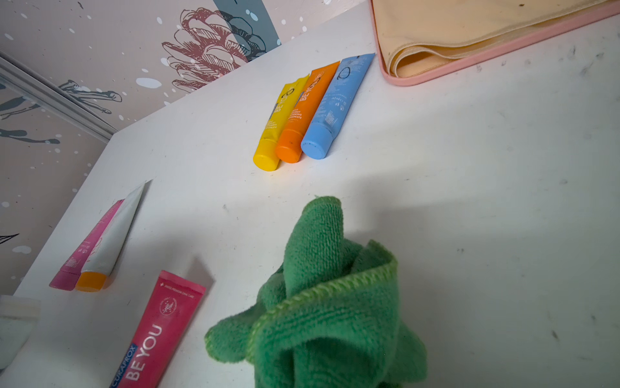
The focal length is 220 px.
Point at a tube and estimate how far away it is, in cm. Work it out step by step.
Position in the image: (157, 329)
Edges: (137, 328), (177, 346)
Size in pixels = sqrt((177 - 137)^2 + (346 - 328)^2) = 44 px
True size ≈ 3.6 cm
Distance from the camera = focal length * true size / size in pixels = 220 * 3.6 / 44 = 18.0 cm
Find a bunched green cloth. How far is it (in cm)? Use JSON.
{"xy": [329, 302], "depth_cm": 6.0}
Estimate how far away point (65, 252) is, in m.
0.396
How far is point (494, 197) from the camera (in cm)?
13.2
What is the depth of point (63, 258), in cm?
38.7
